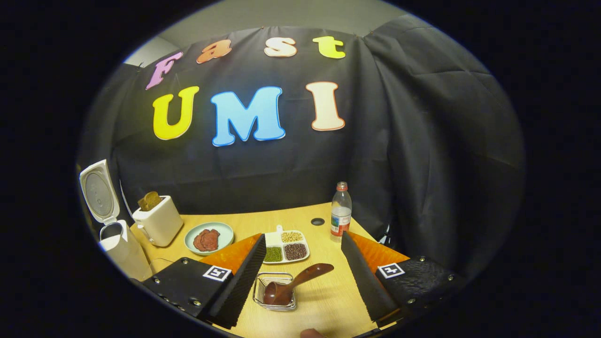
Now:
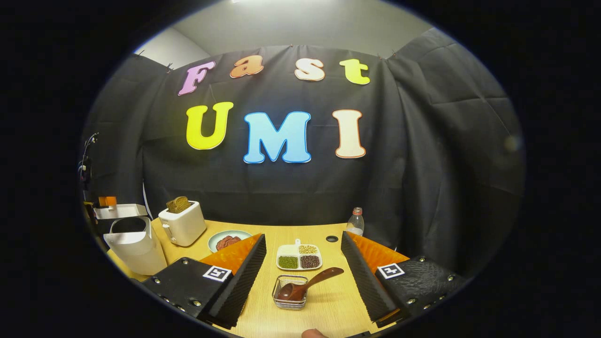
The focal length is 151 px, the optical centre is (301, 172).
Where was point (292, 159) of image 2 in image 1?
[265, 136]
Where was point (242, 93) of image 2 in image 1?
[208, 76]
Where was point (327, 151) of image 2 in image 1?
[302, 125]
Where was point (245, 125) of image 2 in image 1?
[212, 106]
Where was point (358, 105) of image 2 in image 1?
[334, 78]
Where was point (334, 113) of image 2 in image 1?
[308, 86]
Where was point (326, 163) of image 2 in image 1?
[302, 138]
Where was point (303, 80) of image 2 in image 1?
[273, 57]
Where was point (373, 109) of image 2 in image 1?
[351, 81]
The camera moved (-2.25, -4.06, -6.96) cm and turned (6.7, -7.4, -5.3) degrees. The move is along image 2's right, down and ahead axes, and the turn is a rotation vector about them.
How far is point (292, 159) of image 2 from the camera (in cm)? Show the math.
Match in image 1: (265, 136)
Lens distortion: too large to triangulate
Depth by eye ≈ 76.4 cm
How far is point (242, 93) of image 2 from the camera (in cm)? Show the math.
Match in image 1: (208, 76)
Lens distortion: too large to triangulate
Depth by eye ≈ 72.8 cm
